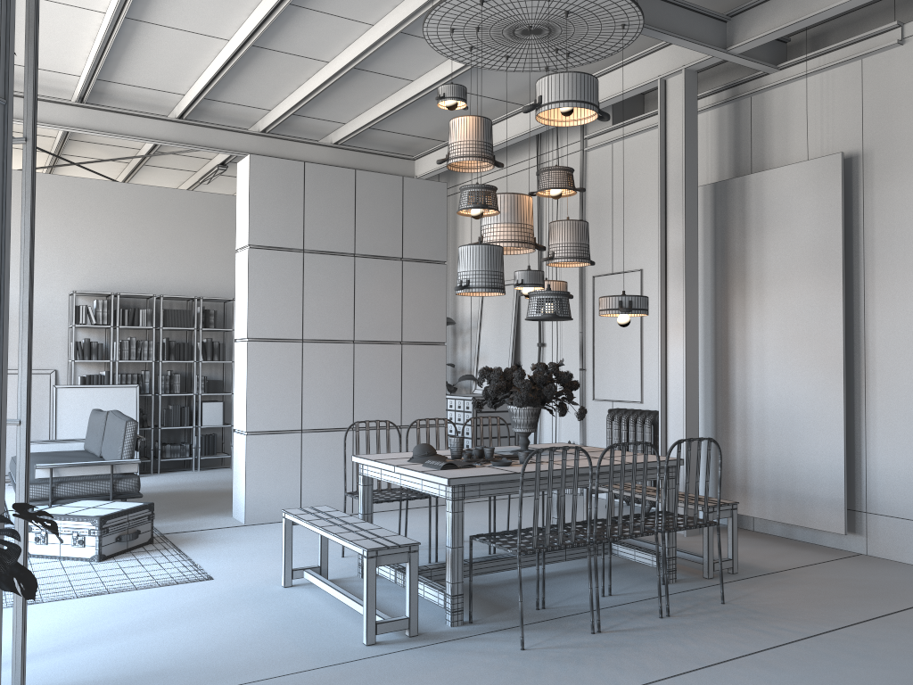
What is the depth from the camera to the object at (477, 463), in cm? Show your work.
Edges: (454, 462), (502, 462)
Real size across the line of sight: about 29.6 cm
Size in the image = 502 - 454 = 48 px
Focal length: about 790 px
Depth = focal length * real size / size in the image = 790 * 29.6 / 48 = 487.2 cm
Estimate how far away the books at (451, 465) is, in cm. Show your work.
Edges: (422, 464), (474, 464)
Real size across the line of sight: about 30.4 cm
Size in the image = 474 - 422 = 52 px
Depth = focal length * real size / size in the image = 790 * 30.4 / 52 = 461.8 cm
